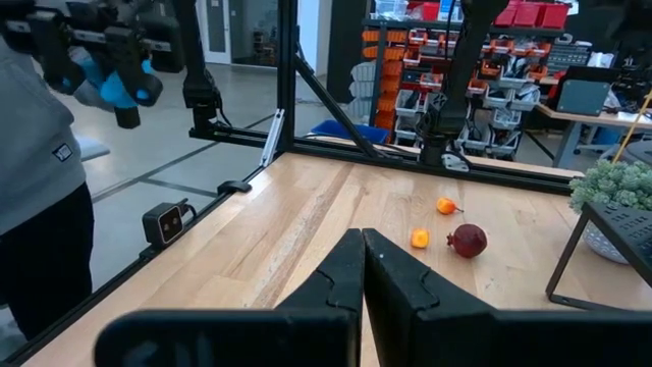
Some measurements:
Prompt: Give me the depth of point <541, 81>. [m]
Response: It's roughly 2.12 metres from the lens.

Prompt: Give me the depth of point <426, 28>. [m]
Response: It's roughly 2.44 metres from the lens.

Prompt: Give me the depth of point <537, 171>. [m]
Response: It's roughly 0.80 metres from the lens.

Prompt: Give me the depth of point <252, 178>. [m]
Response: It's roughly 0.69 metres from the lens.

